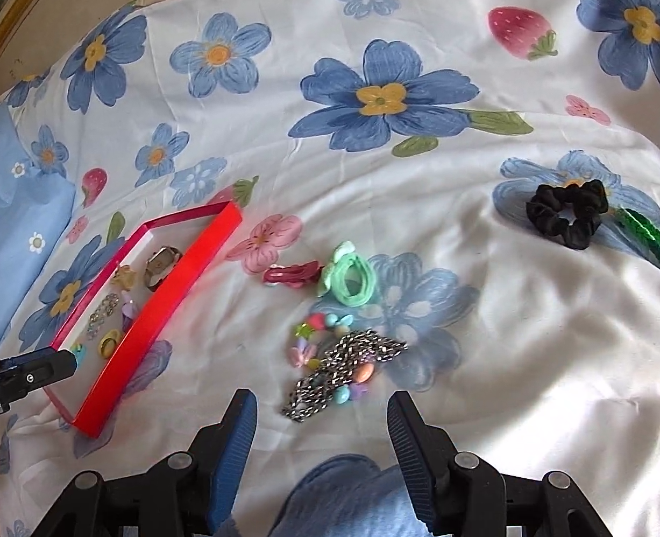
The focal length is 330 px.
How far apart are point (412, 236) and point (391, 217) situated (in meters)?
0.03

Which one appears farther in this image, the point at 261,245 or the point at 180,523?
the point at 261,245

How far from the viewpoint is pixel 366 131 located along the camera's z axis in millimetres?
422

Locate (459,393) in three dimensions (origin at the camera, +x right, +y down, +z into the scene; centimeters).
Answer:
(6.7, 6.3, 15.3)

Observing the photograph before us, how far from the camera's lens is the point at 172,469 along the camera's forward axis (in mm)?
64

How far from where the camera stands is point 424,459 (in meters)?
0.07

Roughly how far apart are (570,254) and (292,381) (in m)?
0.20

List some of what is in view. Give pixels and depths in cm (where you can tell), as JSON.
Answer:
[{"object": "green clip", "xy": [654, 243]}, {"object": "black scrunchie", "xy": [568, 211], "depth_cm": 20.2}, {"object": "pink clip", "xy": [290, 272], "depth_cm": 26.4}, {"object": "green hair tie", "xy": [348, 277]}, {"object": "box", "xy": [162, 319], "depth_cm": 27.9}]

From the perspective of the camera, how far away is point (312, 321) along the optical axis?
222 millimetres

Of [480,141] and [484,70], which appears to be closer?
[480,141]

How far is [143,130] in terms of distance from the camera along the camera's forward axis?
1.842 feet

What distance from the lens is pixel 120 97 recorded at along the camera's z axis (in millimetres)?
511

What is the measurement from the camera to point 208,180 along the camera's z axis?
0.49 m

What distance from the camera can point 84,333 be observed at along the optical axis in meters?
0.35

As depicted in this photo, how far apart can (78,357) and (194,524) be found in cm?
38.2

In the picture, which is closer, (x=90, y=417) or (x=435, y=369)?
(x=435, y=369)

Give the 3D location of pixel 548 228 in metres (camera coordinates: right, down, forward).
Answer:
(0.150, -0.032, 0.191)

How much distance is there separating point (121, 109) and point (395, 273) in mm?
656
